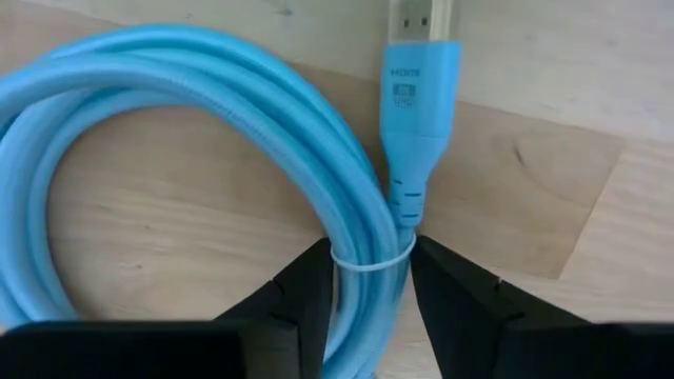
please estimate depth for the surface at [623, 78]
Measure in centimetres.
It's about 8.6 centimetres away.
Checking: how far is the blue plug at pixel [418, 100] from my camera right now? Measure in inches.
It's roughly 3.1 inches from the lens.
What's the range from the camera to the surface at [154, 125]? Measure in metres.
Approximately 0.093 metres.
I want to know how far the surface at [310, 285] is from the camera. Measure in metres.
I'd estimate 0.071 metres.
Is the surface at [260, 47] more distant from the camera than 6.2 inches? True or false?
False
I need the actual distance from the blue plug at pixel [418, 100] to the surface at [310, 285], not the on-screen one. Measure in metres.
About 0.048 metres, straight-line.
